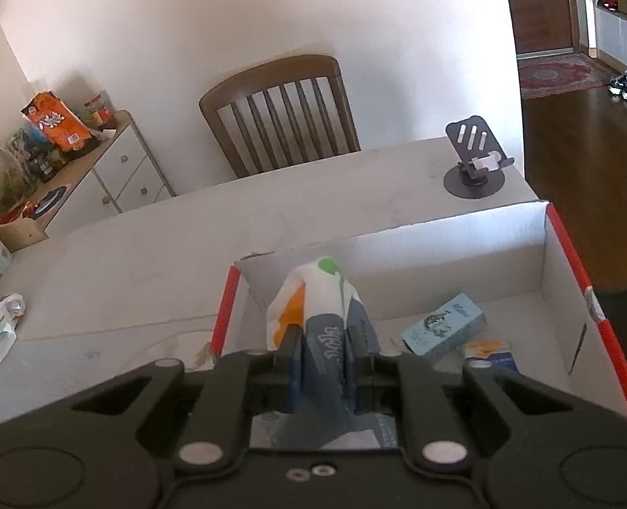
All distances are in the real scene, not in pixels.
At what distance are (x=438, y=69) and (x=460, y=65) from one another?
7.1cm

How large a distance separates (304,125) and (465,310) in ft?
3.46

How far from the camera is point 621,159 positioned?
146.5 cm

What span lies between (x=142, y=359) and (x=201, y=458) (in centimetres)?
46.4

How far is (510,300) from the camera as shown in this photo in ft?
1.19

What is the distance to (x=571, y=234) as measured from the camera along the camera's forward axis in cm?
130.1

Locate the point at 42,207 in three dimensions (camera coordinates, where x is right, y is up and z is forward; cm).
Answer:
(-73.3, 12.0, 93.7)

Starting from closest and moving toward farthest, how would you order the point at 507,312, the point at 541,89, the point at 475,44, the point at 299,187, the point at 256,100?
the point at 507,312
the point at 299,187
the point at 475,44
the point at 256,100
the point at 541,89

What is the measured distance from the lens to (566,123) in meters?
1.78

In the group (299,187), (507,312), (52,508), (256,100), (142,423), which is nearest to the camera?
(52,508)

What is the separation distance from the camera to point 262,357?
10.0cm

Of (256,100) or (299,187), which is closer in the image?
(299,187)

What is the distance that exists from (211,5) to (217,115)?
349mm

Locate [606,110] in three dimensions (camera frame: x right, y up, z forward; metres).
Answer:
(1.606, 0.776, 1.746)

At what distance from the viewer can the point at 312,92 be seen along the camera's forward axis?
1.20 m

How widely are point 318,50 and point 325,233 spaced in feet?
2.74

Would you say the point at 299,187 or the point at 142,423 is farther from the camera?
the point at 299,187

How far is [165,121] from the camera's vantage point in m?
1.31

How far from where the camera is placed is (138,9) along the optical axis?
1.03 meters

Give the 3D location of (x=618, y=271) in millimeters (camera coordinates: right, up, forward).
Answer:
(1028, -71, 1116)

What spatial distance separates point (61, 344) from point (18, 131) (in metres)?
1.01

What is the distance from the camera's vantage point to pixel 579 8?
2052mm

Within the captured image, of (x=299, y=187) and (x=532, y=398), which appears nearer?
(x=532, y=398)
